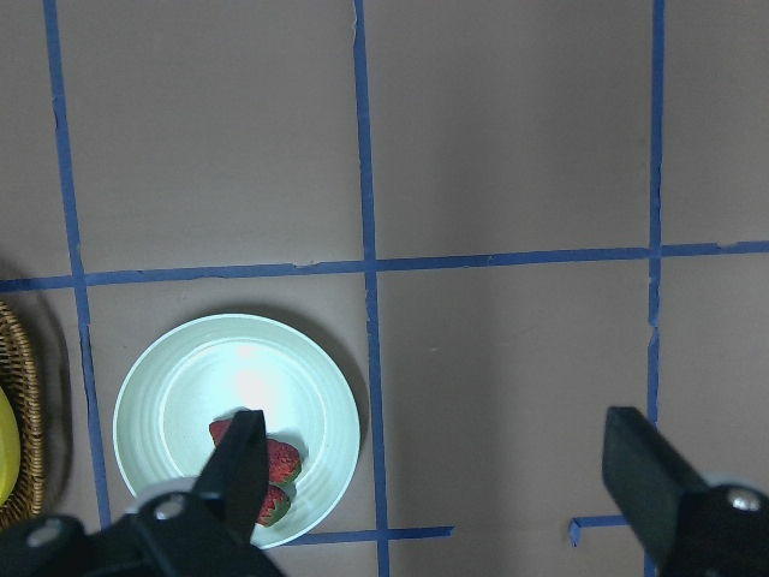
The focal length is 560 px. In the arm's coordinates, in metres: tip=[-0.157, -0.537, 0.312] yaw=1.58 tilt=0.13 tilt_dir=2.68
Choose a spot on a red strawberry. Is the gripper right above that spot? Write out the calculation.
Red strawberry: at (276, 504)
Going straight down, the gripper lands at: (396, 298)
Gap right in the image ≈ -0.101 m
Gap up in the image ≈ -0.164 m
Image right, in the arm's axes = (cos(yaw), sin(yaw)) = (cos(1.58), sin(1.58)) = (-0.009, 1.000)
Image up, in the arm's axes = (-sin(yaw), cos(yaw)) = (-1.000, -0.009)
Move = gap right × image right + gap up × image up = -0.101 × (-0.009, 1.000) + (-0.164) × (-1.000, -0.009) = (0.165, -0.100) m
Goal = tip + move = (-0.157, -0.537) + (0.165, -0.100) = (0.008, -0.637) m
Distance to move = √(0.165² + (-0.100)²) = 0.193 m
Lined up (within 0.02 m)? 0.193 ≥ 0.02, so no
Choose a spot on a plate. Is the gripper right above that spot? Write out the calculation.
Plate: at (218, 366)
Going straight down, the gripper lands at: (396, 298)
Gap right in the image ≈ -0.147 m
Gap up in the image ≈ -0.053 m
Image right, in the arm's axes = (cos(yaw), sin(yaw)) = (cos(1.58), sin(1.58)) = (-0.009, 1.000)
Image up, in the arm's axes = (-sin(yaw), cos(yaw)) = (-1.000, -0.009)
Move = gap right × image right + gap up × image up = -0.147 × (-0.009, 1.000) + (-0.053) × (-1.000, -0.009) = (0.054, -0.147) m
Goal = tip + move = (-0.157, -0.537) + (0.054, -0.147) = (-0.103, -0.684) m
Distance to move = √(0.054² + (-0.147)²) = 0.157 m
Lined up (within 0.02 m)? 0.157 ≥ 0.02, so no
